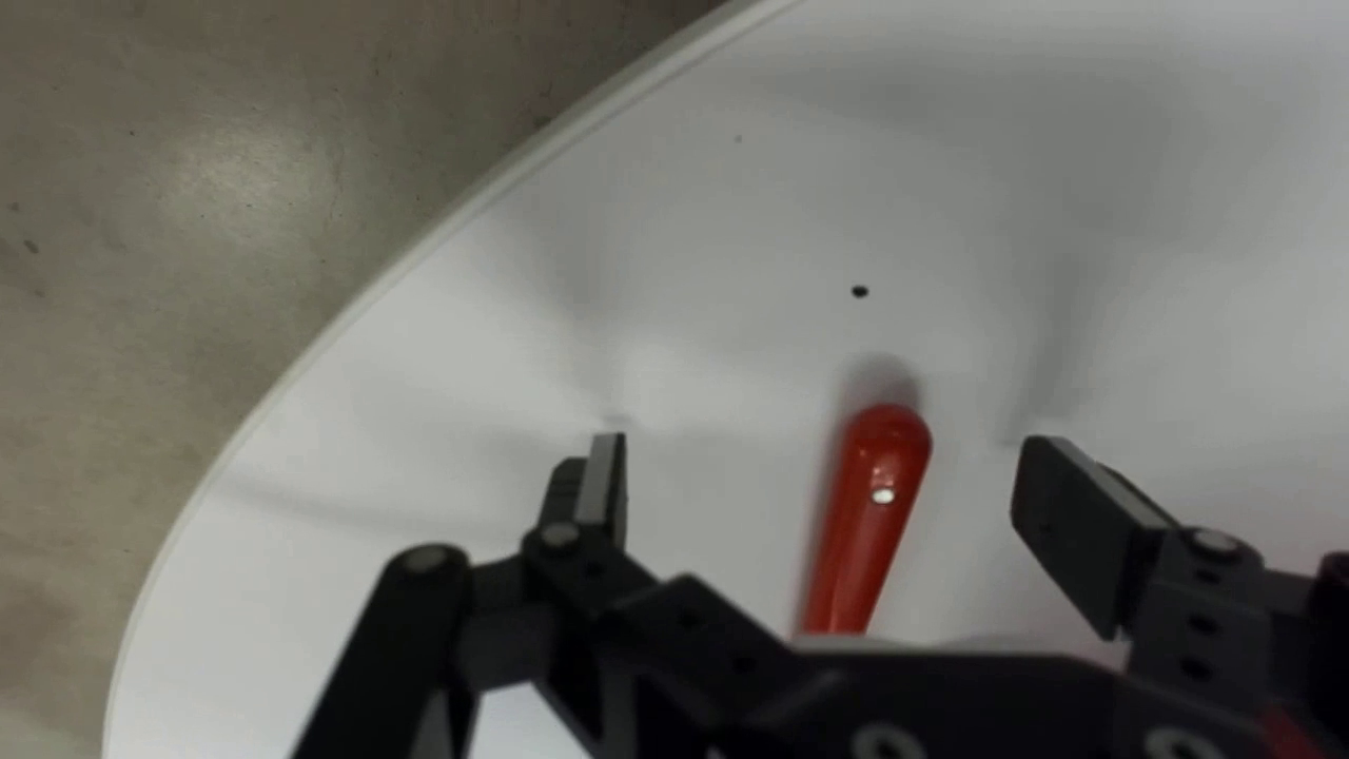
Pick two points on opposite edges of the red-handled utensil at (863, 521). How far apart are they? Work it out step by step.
Real size: about 1.7 cm
Edge pixels: (823, 513), (903, 530)
Size in the image = sqrt((903 - 823)^2 + (530 - 513)^2) = 82 px
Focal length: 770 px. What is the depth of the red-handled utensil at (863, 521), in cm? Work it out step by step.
Distance = focal length * real size / size in the image = 770 * 1.7 / 82 = 16.0 cm
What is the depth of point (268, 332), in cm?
106.6
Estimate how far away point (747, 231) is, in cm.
14.1
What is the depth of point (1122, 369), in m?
0.154
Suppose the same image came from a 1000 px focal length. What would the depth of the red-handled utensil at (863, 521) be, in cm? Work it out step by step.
Distance = focal length * real size / size in the image = 1000 * 1.7 / 82 = 20.7 cm
